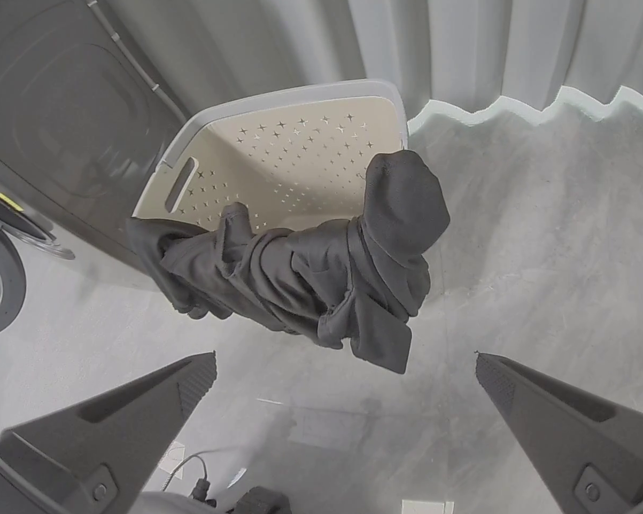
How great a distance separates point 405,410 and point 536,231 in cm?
45.8

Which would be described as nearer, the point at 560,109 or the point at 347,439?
the point at 347,439

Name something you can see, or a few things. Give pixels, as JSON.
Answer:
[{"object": "clothes", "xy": [307, 277]}]

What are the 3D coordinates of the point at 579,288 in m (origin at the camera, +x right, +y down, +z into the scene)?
(0.512, 0.082, 0.426)

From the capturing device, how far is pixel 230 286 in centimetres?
35.7

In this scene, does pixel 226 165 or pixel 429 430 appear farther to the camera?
pixel 226 165

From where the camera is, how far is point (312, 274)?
0.854 feet

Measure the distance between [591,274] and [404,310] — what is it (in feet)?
1.568

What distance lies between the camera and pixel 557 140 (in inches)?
21.77

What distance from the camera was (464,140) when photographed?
2.132ft

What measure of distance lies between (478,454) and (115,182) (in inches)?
33.97

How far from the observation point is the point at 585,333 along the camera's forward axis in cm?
39.3

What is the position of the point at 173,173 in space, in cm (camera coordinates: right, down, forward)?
(-25.4, -13.6, 43.0)

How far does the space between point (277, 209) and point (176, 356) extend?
0.469m

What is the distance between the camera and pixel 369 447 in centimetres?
46.4

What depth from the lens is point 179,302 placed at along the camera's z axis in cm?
41.3

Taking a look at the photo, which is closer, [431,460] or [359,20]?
[431,460]

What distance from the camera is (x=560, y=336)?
412 millimetres
